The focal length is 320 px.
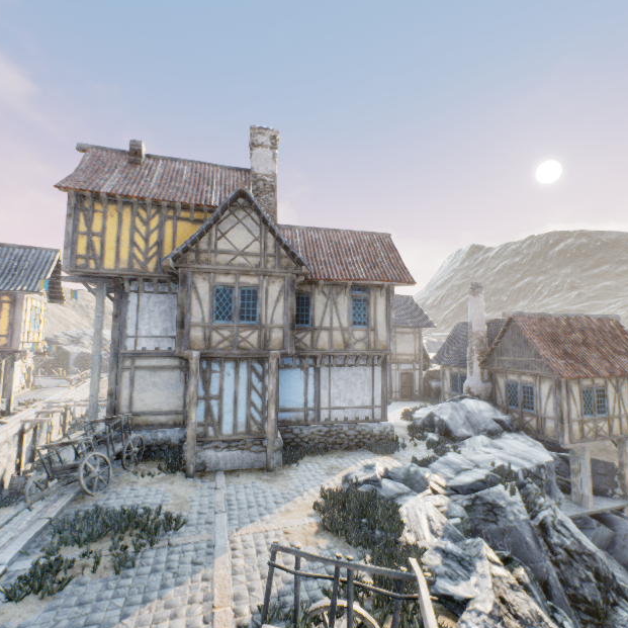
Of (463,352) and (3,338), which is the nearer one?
(3,338)

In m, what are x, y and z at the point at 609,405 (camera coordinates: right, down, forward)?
(13.99, 4.31, 15.21)

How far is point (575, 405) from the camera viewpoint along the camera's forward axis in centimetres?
1458

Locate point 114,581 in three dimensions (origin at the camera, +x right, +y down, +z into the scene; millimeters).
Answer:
(-3652, 4912, 5956)

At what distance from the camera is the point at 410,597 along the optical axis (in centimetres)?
381

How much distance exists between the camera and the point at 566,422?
567 inches

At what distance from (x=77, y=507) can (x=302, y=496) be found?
6.02 m

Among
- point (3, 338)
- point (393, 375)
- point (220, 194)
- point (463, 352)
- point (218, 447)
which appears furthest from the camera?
point (393, 375)

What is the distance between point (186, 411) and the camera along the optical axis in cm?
1315

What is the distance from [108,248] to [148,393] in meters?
5.81

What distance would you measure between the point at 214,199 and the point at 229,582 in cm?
1267

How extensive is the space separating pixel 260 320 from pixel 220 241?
3.20 metres

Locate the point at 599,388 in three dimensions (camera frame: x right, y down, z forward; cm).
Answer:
(1342, 352, 1512)

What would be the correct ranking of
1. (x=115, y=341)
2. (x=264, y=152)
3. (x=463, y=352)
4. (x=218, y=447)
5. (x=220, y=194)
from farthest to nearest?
(x=463, y=352)
(x=264, y=152)
(x=220, y=194)
(x=115, y=341)
(x=218, y=447)

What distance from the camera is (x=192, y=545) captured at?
23.1 feet

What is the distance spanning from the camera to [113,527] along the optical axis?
24.8 feet

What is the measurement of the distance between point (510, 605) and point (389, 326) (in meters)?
9.74

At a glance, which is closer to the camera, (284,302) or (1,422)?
(284,302)

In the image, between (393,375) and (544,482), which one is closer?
(544,482)

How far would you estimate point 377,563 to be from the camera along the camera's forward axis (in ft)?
20.5

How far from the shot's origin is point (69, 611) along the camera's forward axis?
5303 mm

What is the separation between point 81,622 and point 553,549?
34.6 ft

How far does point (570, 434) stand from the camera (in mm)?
14325
